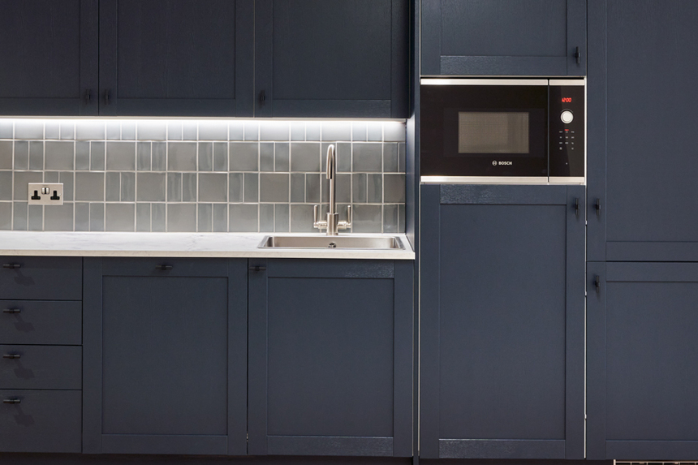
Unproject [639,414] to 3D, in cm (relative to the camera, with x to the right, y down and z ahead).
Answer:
(120, 74, 392)

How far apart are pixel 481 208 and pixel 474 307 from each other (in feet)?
1.35

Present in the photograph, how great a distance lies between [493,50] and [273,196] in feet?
4.16

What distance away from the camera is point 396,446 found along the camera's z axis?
3.86m

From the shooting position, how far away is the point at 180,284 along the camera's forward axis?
3773 millimetres

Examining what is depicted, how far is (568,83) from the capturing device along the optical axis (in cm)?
379

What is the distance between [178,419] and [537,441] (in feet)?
4.93

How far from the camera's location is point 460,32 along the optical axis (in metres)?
3.76

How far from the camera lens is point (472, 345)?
152 inches

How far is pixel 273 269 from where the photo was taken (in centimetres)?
379

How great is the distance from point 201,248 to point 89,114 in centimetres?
81

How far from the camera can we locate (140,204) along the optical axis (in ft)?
14.0

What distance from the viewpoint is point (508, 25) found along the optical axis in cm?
376

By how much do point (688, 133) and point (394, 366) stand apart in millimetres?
1569

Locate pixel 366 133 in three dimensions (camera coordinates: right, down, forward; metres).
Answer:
(0.08, -0.48, 4.29)

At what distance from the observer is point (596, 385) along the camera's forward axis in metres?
3.90

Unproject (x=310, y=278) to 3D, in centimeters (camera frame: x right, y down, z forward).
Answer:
(-17, 19, 380)

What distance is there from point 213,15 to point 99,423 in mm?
1822
